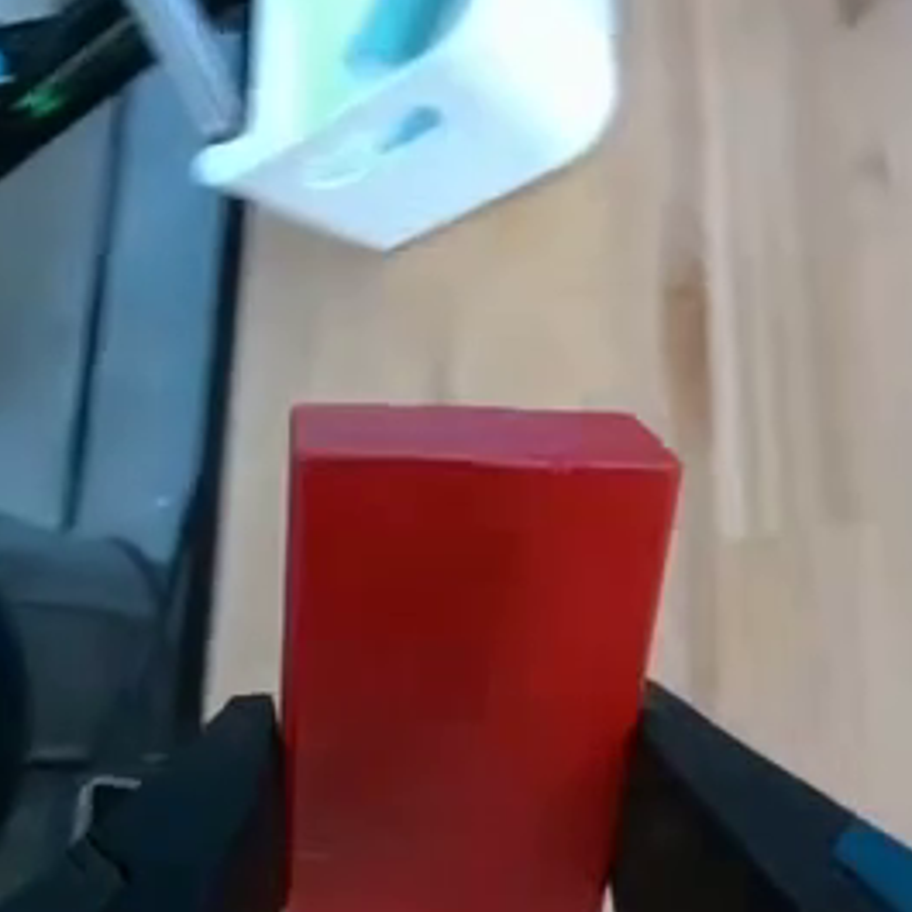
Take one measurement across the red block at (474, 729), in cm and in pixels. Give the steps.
Physical span ≈ 2.8 cm
Edges: (284, 722), (628, 736)
Span in pixels = sqrt((628 - 284)^2 + (736 - 722)^2) = 344 px
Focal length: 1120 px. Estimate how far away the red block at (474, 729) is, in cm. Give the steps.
Depth = focal length * physical span / span in pixels = 1120 * 2.8 / 344 = 9.1 cm
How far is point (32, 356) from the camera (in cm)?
246.4
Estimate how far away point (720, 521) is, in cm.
32.1
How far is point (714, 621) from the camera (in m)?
0.314
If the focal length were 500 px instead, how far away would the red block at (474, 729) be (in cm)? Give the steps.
Depth = focal length * physical span / span in pixels = 500 * 2.8 / 344 = 4.1 cm
